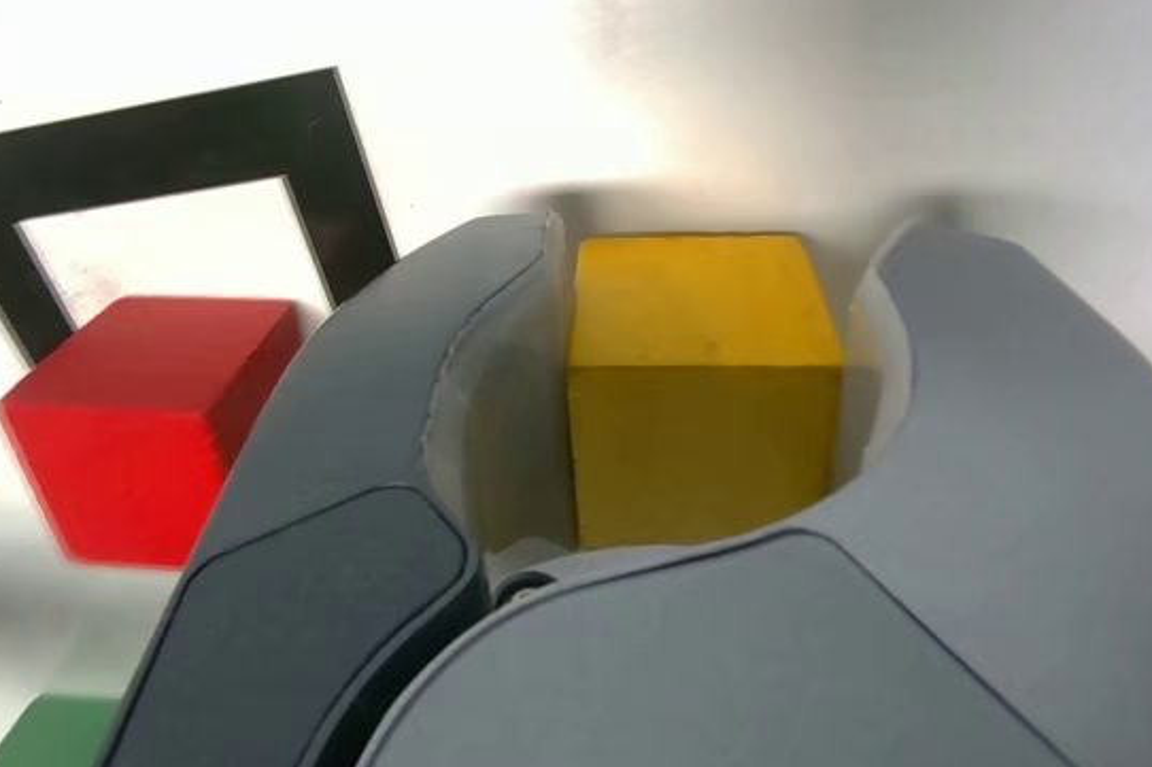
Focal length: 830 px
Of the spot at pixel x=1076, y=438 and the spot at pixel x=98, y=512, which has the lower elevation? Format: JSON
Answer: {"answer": "spot at pixel x=98, y=512"}
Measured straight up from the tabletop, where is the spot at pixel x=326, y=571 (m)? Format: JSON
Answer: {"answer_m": 0.098}
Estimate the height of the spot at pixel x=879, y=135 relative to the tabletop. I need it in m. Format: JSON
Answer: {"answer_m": 0.000}
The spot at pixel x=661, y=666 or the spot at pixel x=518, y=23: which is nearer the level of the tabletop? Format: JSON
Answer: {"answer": "spot at pixel x=518, y=23"}
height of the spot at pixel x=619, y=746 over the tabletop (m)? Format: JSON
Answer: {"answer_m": 0.113}
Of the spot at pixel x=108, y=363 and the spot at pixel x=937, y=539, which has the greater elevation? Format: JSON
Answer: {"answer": "spot at pixel x=937, y=539"}
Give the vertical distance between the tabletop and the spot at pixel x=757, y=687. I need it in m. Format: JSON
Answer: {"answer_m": 0.109}
